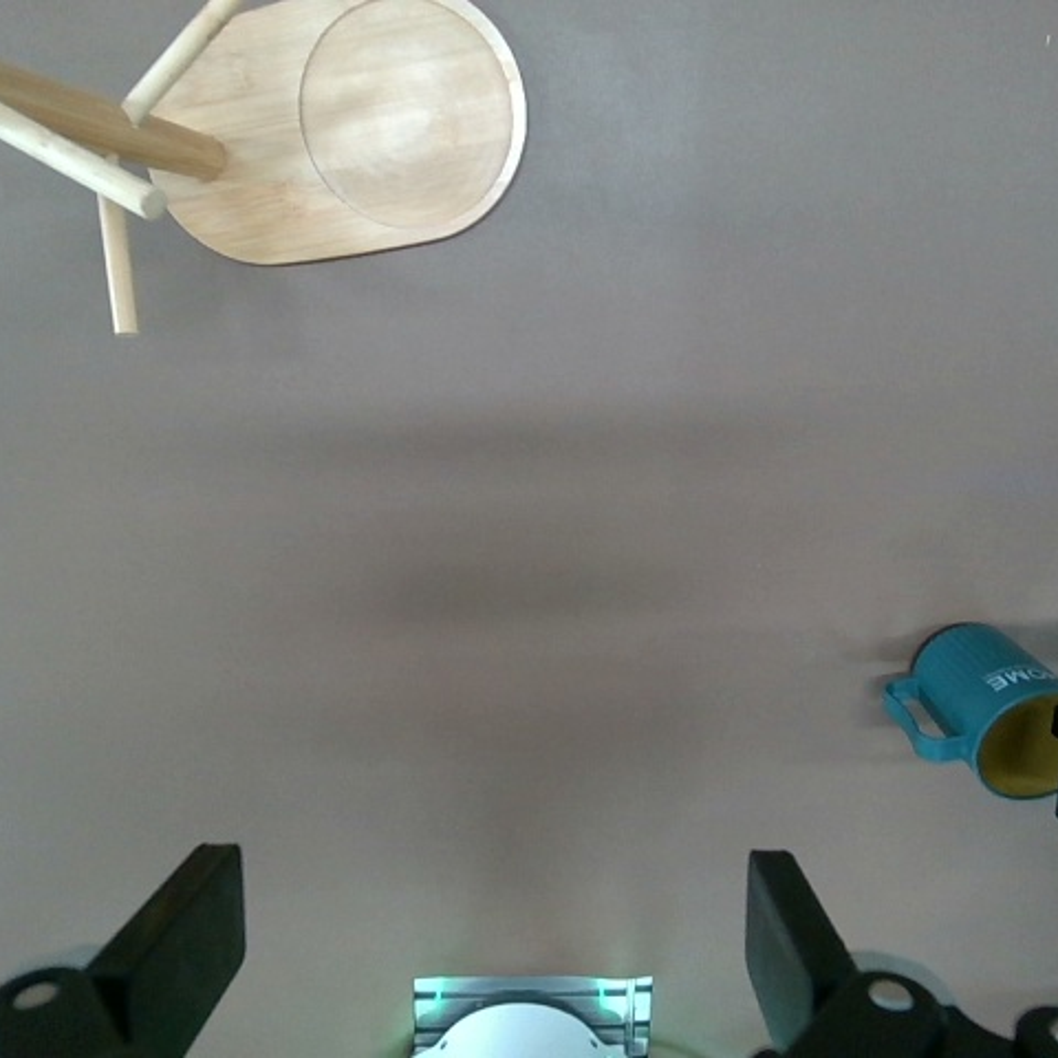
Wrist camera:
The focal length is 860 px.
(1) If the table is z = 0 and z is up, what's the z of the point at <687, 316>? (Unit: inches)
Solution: About 0.0 in
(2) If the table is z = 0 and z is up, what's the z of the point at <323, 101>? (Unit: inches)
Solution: About 0.7 in
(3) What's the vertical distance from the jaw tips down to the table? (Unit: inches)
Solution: About 15.7 in
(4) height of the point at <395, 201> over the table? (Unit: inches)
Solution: About 0.6 in
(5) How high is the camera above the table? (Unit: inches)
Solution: About 21.0 in
